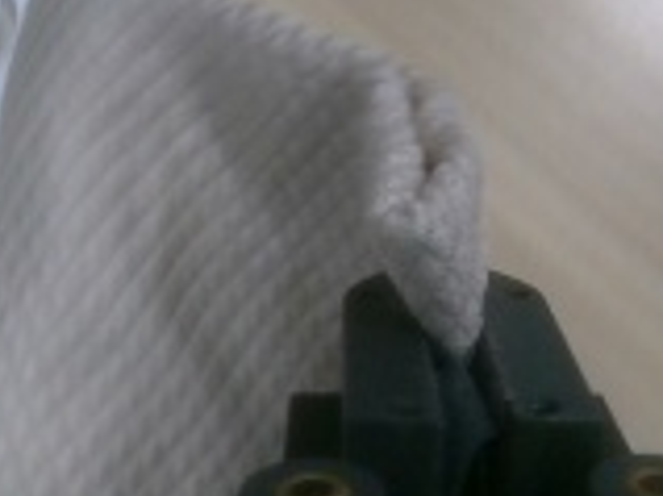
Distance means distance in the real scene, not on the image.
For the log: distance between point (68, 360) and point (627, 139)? 0.126 m
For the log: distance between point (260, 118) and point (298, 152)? 0.007 m
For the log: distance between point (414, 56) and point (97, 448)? 0.109 m
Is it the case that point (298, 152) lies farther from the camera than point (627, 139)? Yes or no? no
